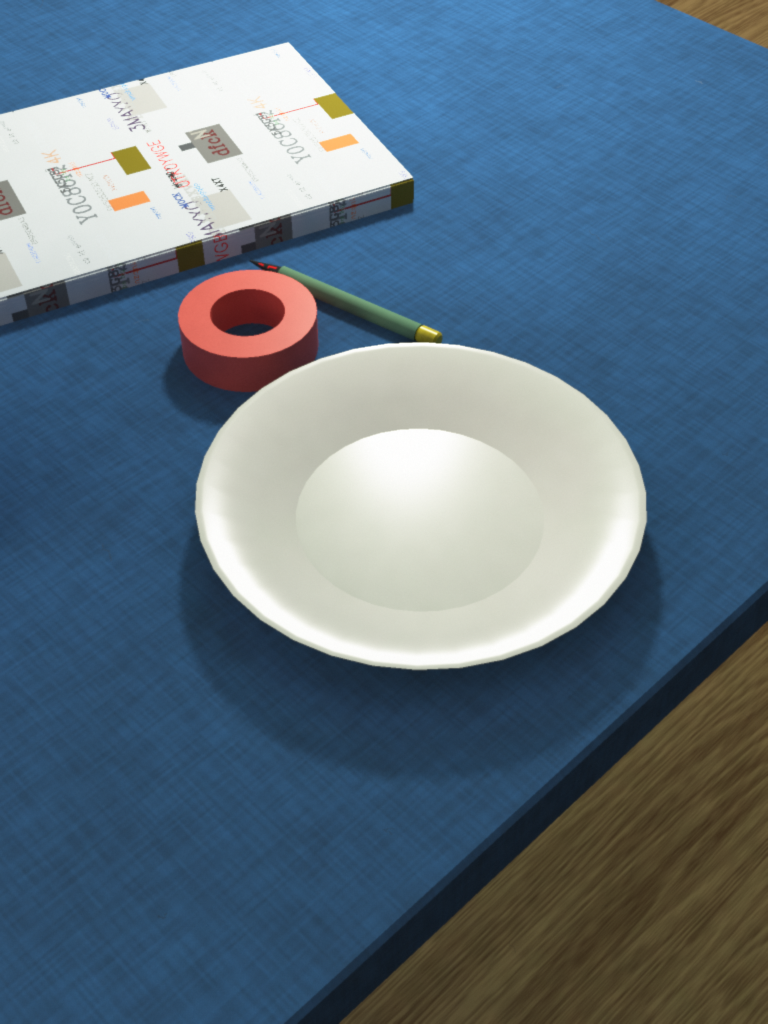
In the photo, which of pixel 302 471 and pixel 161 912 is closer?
pixel 161 912

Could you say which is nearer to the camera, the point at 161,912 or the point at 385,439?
the point at 161,912

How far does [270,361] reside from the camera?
0.574 metres

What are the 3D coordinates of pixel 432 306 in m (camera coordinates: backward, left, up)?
(-0.622, -0.022, 0.092)

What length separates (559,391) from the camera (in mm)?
557

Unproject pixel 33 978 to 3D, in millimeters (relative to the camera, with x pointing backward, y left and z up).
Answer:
(-408, 103, -137)

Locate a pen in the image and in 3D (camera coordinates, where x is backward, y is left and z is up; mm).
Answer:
(359, 306), at (-612, 11, 91)

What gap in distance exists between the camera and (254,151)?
0.684 m

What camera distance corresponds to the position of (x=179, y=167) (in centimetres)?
67.4

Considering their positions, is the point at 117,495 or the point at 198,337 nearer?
the point at 117,495

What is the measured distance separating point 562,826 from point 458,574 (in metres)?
0.825

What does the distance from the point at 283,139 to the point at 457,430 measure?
0.709ft

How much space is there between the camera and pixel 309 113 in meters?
0.708

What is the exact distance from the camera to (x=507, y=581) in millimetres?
507

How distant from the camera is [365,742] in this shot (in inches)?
18.28

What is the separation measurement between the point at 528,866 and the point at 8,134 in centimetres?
81.8

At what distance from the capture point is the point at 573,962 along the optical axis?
1.188m

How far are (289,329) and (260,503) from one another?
0.305ft
